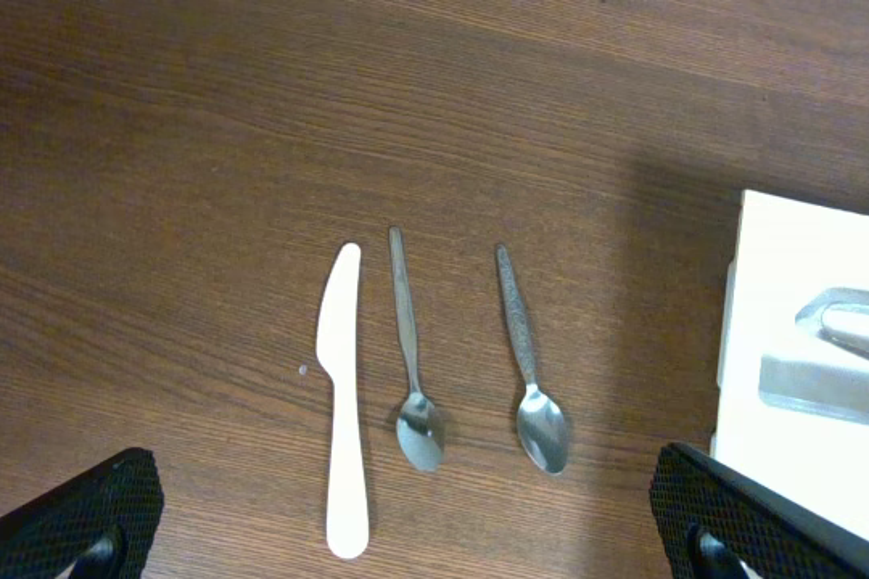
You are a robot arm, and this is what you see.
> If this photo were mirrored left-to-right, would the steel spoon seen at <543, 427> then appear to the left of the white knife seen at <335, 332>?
yes
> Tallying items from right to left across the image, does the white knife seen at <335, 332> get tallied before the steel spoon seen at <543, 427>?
no
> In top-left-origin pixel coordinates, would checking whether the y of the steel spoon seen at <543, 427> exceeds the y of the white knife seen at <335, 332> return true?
yes
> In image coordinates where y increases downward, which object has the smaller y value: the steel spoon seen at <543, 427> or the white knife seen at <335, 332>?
the white knife
